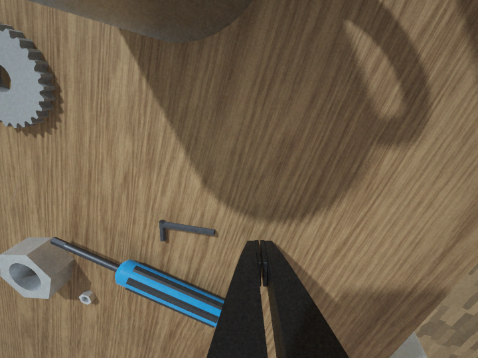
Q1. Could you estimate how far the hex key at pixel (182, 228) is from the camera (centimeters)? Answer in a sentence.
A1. The hex key at pixel (182, 228) is at a depth of 15.3 cm.

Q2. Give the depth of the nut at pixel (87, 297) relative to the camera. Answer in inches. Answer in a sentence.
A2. The z-distance from the camera to the nut at pixel (87, 297) is 7.6 in.

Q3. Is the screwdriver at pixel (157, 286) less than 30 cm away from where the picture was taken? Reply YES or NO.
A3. YES

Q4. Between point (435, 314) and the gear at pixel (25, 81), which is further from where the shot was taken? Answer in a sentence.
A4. Ranking the gear at pixel (25, 81) and point (435, 314) by depth, the farther comes out as point (435, 314).

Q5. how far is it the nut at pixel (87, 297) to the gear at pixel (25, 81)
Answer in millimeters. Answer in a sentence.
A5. The gear at pixel (25, 81) lies at a distance from the nut at pixel (87, 297) of about 158 mm.

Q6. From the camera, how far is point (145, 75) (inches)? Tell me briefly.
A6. The distance between the lens and point (145, 75) is 4.9 in.

